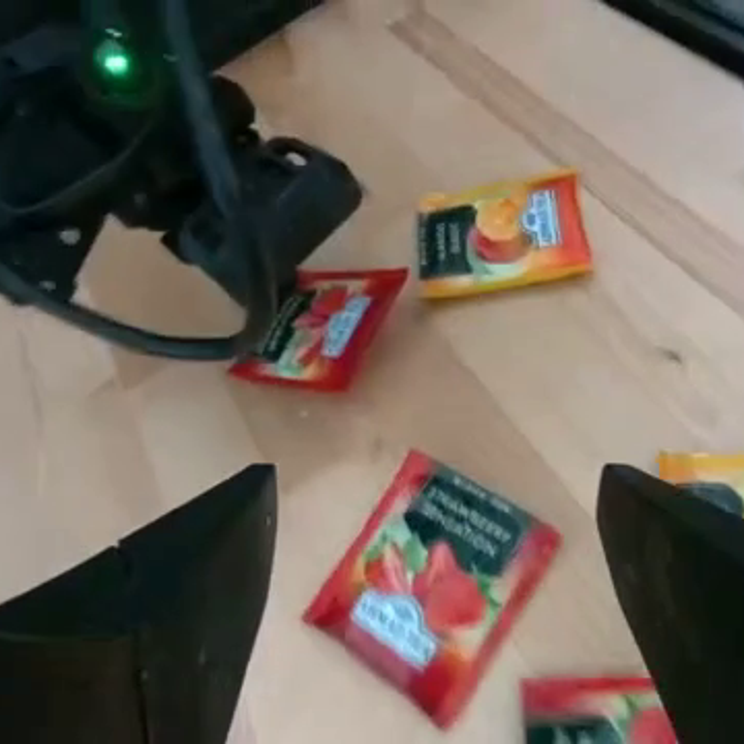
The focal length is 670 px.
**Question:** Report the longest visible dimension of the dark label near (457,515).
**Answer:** 4.1 centimetres

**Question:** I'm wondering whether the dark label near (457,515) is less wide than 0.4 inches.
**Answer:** no

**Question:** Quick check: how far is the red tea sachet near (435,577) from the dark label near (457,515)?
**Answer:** 2.4 centimetres

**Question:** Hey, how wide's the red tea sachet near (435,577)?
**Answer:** 6.3 centimetres

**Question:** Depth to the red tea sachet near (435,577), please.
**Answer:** 23.6 centimetres

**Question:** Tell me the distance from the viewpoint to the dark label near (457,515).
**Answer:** 24.5 centimetres

